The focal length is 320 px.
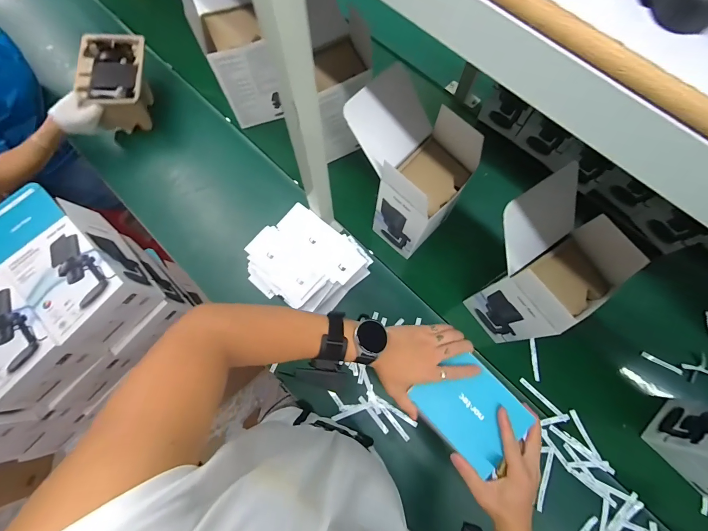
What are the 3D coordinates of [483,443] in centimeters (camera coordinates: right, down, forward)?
(17.9, 24.6, 45.0)

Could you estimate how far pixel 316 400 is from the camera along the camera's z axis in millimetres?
683

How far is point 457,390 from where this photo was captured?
47.3 cm

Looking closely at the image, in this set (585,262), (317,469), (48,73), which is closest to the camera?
(317,469)

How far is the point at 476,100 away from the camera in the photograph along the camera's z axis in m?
0.895

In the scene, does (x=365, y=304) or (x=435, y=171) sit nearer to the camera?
(x=435, y=171)

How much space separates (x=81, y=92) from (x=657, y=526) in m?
1.517

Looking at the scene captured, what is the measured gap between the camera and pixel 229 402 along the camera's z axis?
1322mm

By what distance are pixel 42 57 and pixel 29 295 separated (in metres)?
0.859

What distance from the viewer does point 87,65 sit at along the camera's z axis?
811 millimetres

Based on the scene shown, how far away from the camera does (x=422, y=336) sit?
18.38 inches

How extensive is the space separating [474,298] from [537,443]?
298mm

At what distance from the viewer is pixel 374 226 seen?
784 millimetres

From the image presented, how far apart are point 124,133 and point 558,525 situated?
1.357m

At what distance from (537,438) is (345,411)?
361mm

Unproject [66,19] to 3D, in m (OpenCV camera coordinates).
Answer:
(-0.877, -0.749, 0.991)

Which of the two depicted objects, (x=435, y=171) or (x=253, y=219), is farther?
(x=253, y=219)

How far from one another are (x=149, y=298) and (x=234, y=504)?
554mm

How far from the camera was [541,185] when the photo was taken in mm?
451

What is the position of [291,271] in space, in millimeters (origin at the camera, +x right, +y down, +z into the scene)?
(-133, 12, 693)

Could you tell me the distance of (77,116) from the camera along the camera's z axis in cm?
75.9

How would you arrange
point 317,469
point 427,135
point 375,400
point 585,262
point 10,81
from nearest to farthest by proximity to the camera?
point 317,469 < point 585,262 < point 427,135 < point 375,400 < point 10,81

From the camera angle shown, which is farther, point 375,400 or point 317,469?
point 375,400
